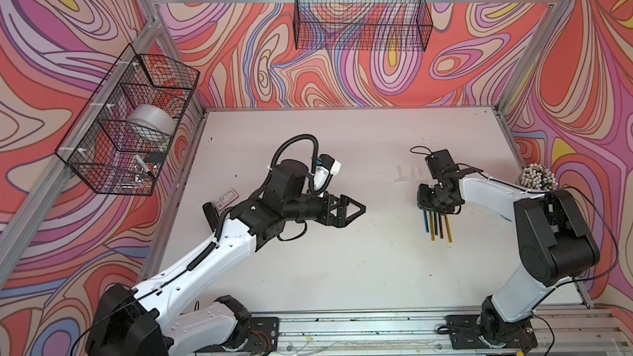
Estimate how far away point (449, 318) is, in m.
0.77
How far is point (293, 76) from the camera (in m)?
1.16
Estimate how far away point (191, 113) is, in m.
1.22
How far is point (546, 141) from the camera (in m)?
1.00
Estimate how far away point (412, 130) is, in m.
1.17
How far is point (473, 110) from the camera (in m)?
1.26
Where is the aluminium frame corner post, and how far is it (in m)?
(199, 106), 1.223 m
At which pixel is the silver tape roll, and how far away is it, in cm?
(156, 124), 73.9 cm
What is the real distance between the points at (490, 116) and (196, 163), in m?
1.10
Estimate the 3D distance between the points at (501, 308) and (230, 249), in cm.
54.7
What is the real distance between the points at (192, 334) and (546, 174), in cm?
87.4
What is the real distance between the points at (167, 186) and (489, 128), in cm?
115.2
